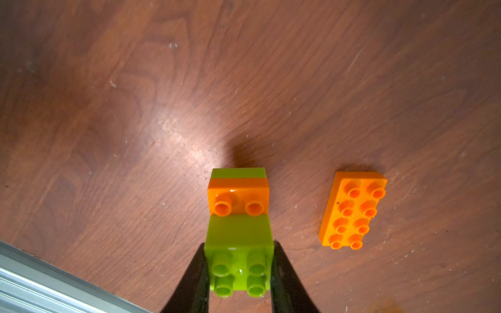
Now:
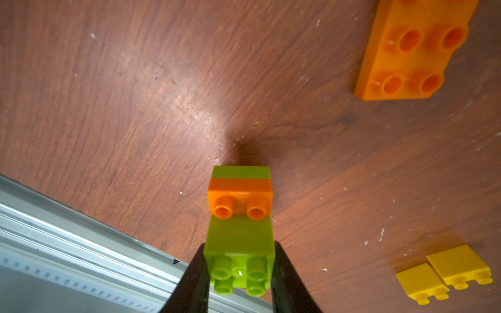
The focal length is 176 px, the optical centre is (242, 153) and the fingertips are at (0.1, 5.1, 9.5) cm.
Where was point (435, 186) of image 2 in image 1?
[376, 281]
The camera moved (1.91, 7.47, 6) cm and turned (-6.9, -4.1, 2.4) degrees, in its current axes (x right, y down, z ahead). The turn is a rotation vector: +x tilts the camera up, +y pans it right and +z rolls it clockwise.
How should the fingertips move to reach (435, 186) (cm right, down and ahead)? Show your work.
In image 1: (376, 281)
Lens distortion: small, but non-square pixels can throw off triangulation
Depth by eye ≈ 12.7 cm
Right of the camera ≈ 14.0 cm
Down from the camera ≈ 2.2 cm
Offset = (right, down, depth) - fingertips = (14.0, 2.2, 12.7) - (0.1, 5.1, 9.5) = (13.9, -2.9, 3.2) cm
Between the fingers? no
